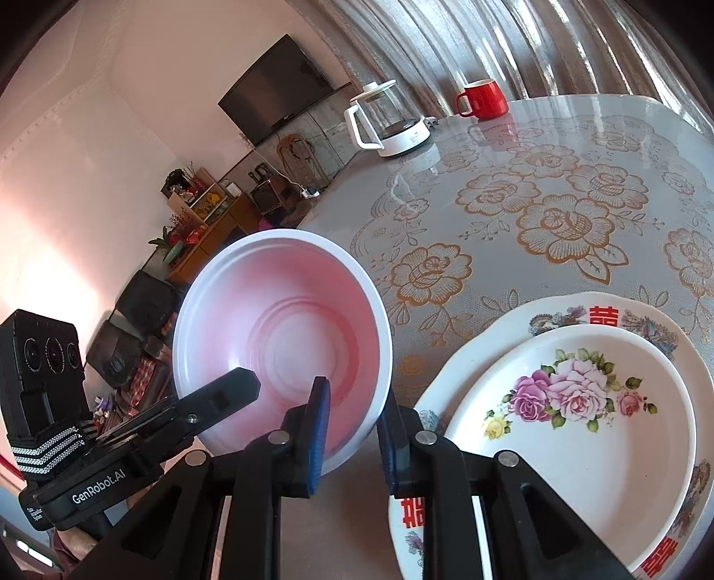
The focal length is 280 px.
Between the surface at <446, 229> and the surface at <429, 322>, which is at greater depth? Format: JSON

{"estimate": "surface at <446, 229>"}

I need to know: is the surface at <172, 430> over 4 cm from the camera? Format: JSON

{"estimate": true}

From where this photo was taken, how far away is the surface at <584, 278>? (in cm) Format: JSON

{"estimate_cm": 16}

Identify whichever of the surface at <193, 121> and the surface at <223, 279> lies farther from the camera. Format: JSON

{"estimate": "surface at <193, 121>"}

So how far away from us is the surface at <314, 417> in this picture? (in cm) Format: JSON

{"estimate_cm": 9}

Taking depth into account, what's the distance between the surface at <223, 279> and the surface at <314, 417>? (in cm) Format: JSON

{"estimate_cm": 9}

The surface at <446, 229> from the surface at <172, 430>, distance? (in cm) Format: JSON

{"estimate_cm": 31}

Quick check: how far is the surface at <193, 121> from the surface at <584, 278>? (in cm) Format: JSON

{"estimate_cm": 318}

